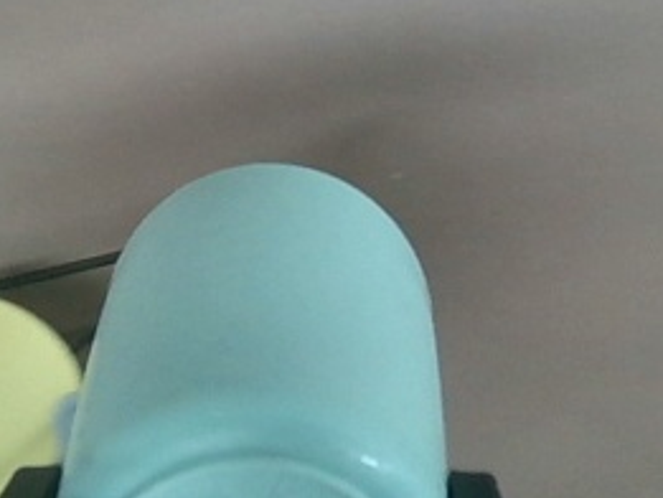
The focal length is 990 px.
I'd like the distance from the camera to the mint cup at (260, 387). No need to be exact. Roughly 0.14 m.
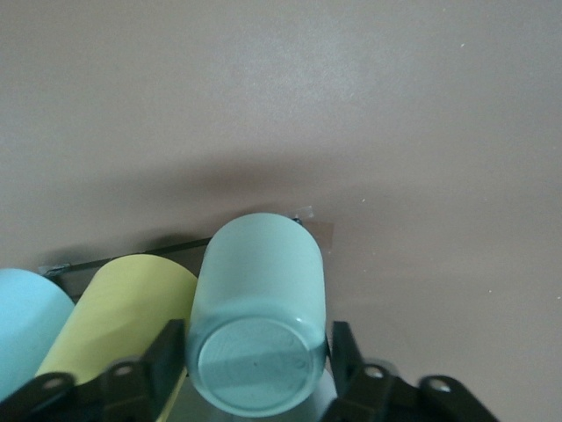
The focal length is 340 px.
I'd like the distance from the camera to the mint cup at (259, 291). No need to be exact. Roughly 0.14 m.
